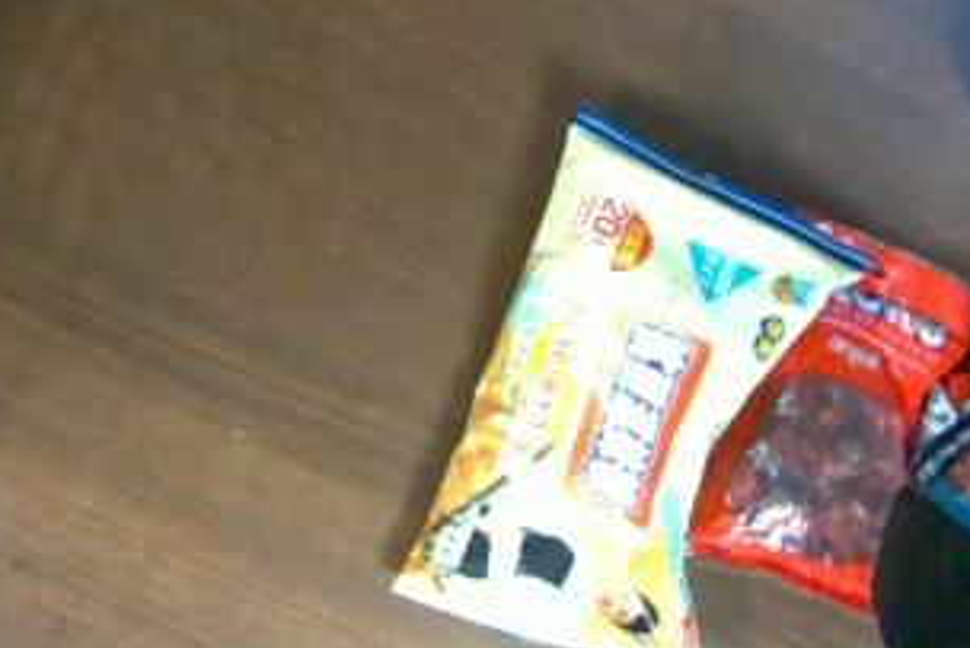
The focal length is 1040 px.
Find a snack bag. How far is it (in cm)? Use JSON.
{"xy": [681, 279], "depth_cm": 43.3}
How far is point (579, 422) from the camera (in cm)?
43.4
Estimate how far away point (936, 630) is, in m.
0.086
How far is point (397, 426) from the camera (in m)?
0.458
